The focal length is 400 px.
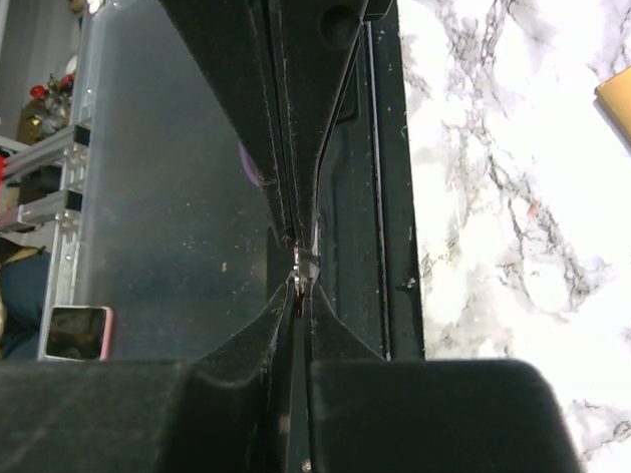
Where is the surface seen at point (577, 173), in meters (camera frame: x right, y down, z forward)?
(0.192, -0.046, 0.284)

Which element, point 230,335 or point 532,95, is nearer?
point 532,95

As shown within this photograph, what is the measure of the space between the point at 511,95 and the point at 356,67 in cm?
15.7

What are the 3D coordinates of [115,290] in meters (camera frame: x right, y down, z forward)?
(-0.282, 0.076, 0.553)

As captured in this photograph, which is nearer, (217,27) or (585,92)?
(217,27)

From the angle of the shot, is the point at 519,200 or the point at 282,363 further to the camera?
the point at 519,200

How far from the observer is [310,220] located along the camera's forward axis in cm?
12.8

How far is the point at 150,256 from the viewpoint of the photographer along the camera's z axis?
52.5 cm

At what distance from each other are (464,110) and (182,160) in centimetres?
36.0

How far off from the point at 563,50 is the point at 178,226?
0.44m

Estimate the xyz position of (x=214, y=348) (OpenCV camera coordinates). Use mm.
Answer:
(-112, 124, 434)

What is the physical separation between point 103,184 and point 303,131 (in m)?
0.62

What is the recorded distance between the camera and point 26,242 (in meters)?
0.86

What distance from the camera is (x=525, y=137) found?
308 millimetres

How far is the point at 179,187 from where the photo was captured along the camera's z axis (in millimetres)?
519

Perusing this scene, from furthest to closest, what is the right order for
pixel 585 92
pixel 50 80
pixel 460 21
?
1. pixel 50 80
2. pixel 460 21
3. pixel 585 92

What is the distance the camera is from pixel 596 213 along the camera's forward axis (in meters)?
0.27

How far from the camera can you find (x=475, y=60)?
341mm

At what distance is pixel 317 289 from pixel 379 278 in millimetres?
227

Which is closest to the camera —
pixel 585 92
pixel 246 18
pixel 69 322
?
pixel 246 18

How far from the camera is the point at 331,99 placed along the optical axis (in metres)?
0.10

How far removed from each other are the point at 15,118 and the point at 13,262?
1.72 meters

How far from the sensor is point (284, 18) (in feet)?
0.26
